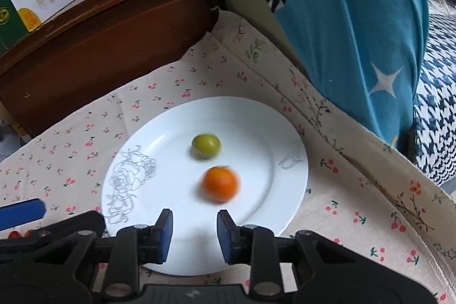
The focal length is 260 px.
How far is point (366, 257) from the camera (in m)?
0.062
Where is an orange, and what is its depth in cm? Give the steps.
Position in the image: (221, 182)
Edge pixels: (211, 168), (230, 199)
Size in pixels = √((230 - 211)² + (199 - 168)²) = 36 px
True size ≈ 3.1 cm
Distance from the camera = focal length × true size / size in pixels = 260 × 3.1 / 36 = 22.4 cm
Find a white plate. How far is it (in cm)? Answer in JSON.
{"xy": [153, 174], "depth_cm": 26.3}
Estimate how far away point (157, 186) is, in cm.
25.1
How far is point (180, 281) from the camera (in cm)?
18.3
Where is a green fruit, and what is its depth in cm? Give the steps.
Position in the image: (206, 146)
Edge pixels: (192, 146), (220, 146)
Size in pixels = 220 - 192 = 28 px
True size ≈ 2.8 cm
Distance from the camera = focal length × true size / size in pixels = 260 × 2.8 / 28 = 26.0 cm
